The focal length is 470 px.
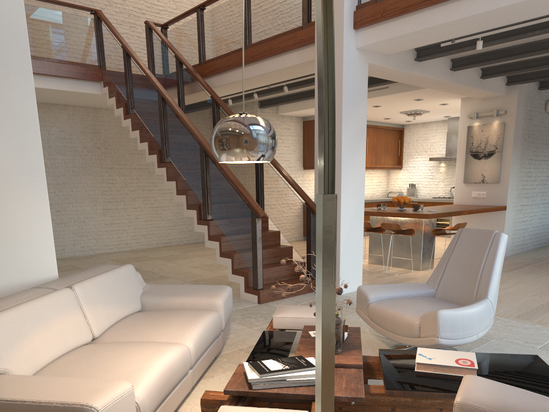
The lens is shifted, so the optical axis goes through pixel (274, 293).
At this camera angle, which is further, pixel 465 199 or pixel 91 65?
pixel 465 199

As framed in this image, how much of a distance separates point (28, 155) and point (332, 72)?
3.49 meters

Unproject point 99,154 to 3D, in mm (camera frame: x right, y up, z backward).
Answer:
(-3488, 2776, -9343)

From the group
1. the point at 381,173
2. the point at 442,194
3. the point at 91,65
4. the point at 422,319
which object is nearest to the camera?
the point at 422,319

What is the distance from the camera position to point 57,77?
24.2 ft

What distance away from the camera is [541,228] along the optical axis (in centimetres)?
941

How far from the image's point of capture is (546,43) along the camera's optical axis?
18.9 ft

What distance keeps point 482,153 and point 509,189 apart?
80 centimetres

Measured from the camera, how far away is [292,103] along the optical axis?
32.1 ft

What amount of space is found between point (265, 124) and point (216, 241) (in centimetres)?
390

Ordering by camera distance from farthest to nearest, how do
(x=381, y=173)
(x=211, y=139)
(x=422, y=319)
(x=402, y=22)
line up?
(x=381, y=173) > (x=402, y=22) > (x=422, y=319) > (x=211, y=139)

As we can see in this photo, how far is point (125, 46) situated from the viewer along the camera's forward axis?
6.94 m

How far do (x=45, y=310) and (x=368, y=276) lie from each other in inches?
200

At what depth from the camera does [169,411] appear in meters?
2.75

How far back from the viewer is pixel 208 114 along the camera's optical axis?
7222mm

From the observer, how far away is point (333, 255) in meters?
0.49

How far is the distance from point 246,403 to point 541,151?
8783 mm

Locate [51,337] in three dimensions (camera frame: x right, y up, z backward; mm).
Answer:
(-1304, -260, -2735)

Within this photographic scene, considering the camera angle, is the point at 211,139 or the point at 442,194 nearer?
the point at 211,139

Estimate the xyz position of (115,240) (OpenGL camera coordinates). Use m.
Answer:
(-3.35, 1.11, -9.84)

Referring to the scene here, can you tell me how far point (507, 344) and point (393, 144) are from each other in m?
9.48

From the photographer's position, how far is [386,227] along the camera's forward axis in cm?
704
